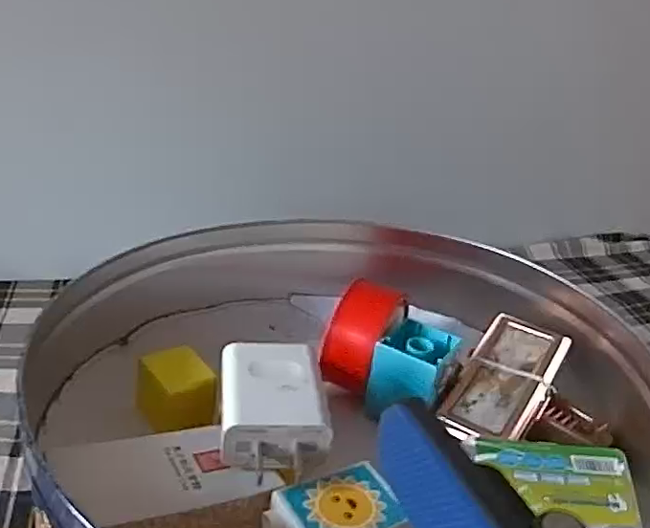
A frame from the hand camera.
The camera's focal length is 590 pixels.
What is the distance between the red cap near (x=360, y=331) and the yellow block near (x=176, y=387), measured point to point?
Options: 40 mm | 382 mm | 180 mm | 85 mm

85 mm

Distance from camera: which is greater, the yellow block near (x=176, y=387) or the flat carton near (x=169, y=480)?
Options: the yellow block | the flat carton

the yellow block

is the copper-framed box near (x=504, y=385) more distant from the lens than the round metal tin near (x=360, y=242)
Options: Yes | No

No

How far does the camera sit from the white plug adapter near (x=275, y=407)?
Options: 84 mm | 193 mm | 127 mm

193 mm

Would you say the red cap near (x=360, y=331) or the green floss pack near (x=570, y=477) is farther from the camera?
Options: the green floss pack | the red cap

the red cap

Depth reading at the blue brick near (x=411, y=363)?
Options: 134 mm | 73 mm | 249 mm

249 mm

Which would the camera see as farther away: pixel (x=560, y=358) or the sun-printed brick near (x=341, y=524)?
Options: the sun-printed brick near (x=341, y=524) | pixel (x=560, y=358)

pixel (x=560, y=358)

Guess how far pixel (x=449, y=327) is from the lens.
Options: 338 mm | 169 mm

338 mm

